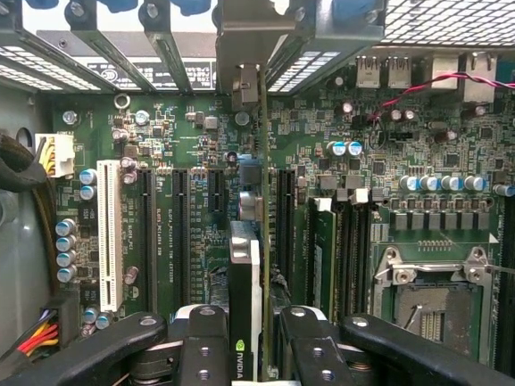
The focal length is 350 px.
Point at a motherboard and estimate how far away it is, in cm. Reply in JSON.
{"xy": [386, 212], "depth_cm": 21.4}
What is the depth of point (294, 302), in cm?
21.5
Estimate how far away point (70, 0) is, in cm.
9.4
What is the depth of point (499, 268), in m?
0.217
